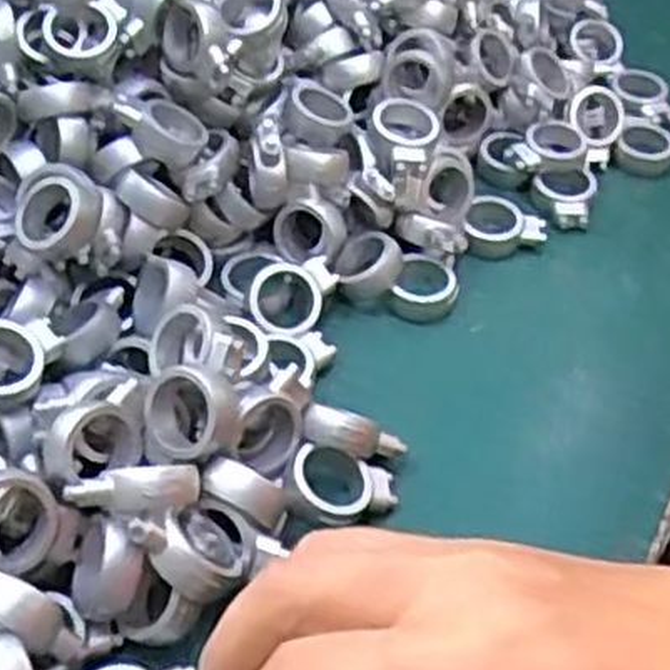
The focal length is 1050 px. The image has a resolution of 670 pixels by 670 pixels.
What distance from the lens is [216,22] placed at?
14.51 inches

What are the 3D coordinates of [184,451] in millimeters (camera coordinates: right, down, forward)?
(-42, 32, 302)

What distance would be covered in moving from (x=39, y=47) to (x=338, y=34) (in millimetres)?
115

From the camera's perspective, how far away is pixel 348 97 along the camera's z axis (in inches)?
15.96

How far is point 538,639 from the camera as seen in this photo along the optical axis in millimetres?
227

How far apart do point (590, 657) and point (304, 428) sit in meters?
0.120

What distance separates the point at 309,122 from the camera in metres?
0.387

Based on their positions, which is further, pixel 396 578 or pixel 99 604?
pixel 99 604

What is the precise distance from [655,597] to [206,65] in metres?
0.231

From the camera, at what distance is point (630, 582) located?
0.255 m

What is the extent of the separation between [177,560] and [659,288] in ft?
0.702

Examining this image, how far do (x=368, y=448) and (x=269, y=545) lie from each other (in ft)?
0.146

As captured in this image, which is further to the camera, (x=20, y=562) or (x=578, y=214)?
(x=578, y=214)

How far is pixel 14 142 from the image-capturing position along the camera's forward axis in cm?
37.2

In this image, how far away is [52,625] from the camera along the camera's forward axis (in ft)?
0.884

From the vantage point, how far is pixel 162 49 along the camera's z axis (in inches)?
15.09

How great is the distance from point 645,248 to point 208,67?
0.183 m

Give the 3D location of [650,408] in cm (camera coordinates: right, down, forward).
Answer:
(10.6, 2.4, 35.8)

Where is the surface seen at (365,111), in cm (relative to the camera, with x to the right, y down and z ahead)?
(1.2, -9.0, 41.9)

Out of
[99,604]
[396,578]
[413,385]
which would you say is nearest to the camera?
[396,578]

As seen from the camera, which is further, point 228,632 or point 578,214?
point 578,214

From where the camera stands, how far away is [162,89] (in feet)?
1.261

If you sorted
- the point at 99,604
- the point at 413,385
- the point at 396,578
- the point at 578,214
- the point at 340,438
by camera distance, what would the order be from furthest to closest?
the point at 578,214 > the point at 413,385 > the point at 340,438 > the point at 99,604 > the point at 396,578
